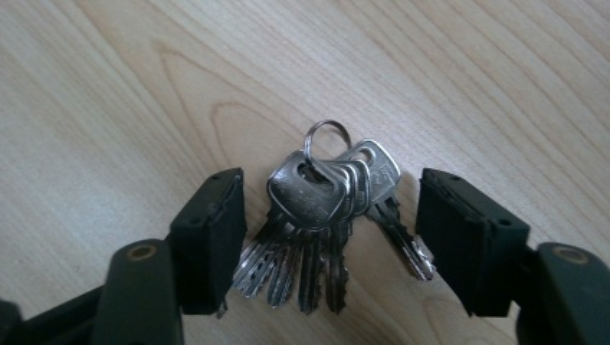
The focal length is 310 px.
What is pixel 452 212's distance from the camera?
75 mm

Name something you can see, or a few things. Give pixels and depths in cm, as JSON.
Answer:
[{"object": "table", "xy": [107, 86], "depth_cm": 11.1}]

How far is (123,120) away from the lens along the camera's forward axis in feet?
0.361

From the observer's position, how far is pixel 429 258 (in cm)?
10.8

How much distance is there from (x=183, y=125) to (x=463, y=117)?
0.099 metres

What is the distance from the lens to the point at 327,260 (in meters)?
0.105

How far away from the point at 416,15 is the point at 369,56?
2.3 centimetres

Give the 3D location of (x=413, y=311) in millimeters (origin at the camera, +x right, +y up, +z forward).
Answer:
(38, -48, 107)

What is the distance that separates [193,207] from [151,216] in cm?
4.8

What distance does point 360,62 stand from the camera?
11.1 cm

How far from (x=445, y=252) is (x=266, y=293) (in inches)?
2.37

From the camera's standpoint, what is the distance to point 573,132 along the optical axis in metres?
0.110

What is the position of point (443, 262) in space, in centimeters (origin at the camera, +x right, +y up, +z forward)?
(3.6, -2.3, 8.0)

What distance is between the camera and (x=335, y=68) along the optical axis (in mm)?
111

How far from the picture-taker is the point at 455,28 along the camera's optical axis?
112mm
